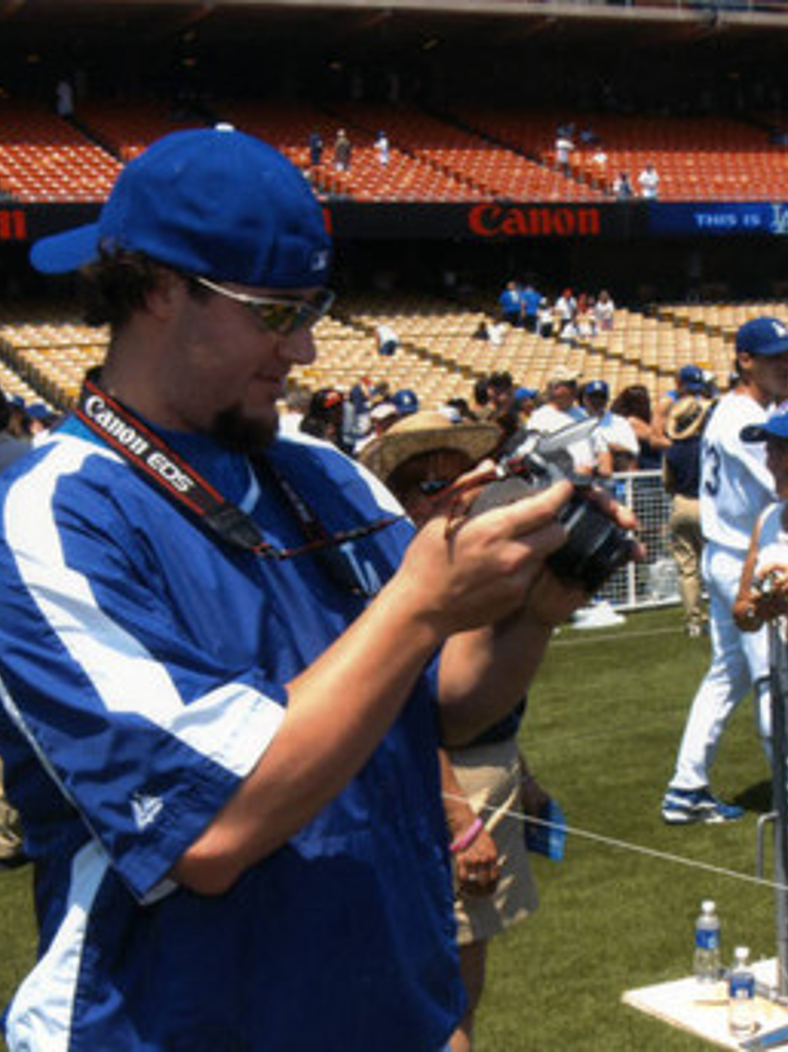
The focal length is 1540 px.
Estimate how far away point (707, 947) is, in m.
4.477
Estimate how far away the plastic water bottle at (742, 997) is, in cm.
437.3
